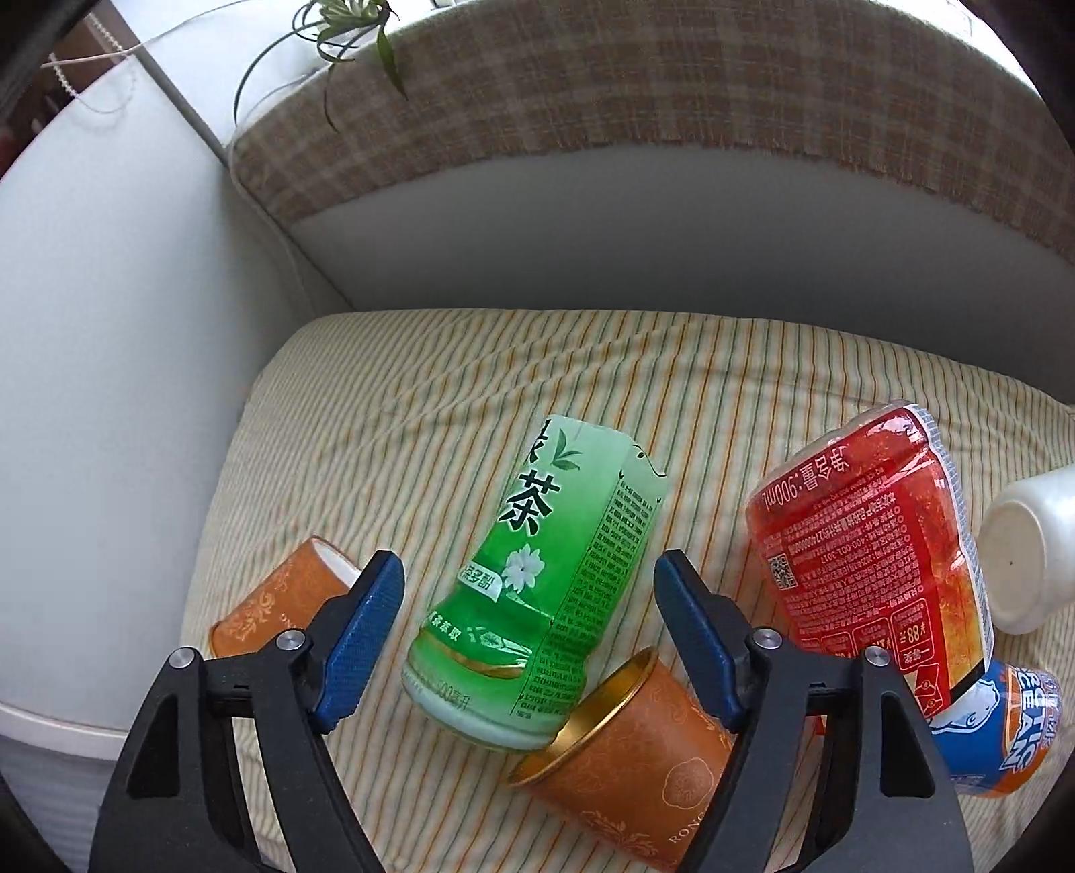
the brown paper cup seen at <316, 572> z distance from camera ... 6 inches
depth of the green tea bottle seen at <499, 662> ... 4 inches
